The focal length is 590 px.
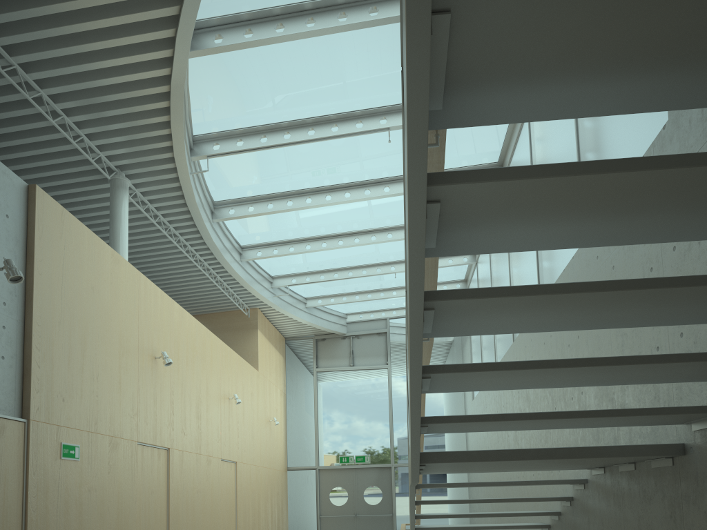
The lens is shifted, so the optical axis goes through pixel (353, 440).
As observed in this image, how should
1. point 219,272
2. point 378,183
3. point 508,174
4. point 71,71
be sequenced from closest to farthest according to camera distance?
1. point 508,174
2. point 71,71
3. point 378,183
4. point 219,272

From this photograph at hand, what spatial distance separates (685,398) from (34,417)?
4861mm

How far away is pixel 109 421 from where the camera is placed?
6214mm

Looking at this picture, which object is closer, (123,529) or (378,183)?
(123,529)

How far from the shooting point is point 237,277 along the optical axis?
35.4 feet

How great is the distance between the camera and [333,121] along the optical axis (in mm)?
7245

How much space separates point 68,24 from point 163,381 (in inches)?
153

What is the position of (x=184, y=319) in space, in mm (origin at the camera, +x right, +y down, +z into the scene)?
(-2444, -1747, 8492)

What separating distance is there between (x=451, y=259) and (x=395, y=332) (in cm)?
366

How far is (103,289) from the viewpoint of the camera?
6.18 metres

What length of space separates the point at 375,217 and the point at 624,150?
6386 mm

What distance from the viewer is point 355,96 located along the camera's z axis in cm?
685

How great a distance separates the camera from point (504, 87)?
144cm

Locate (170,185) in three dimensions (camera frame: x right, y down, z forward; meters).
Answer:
(-2.33, -3.25, 7.48)

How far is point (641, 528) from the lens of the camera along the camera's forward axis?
402 centimetres

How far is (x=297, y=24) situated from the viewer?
5549 mm

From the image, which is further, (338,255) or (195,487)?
(338,255)

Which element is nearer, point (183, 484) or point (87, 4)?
point (87, 4)

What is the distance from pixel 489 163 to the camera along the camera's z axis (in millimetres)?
8667

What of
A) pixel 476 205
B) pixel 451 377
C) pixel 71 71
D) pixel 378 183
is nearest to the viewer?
pixel 476 205

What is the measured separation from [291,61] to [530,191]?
5750mm

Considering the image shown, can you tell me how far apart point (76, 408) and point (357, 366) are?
413 inches

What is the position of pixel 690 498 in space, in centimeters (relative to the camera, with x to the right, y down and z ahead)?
(190, 33, 330)
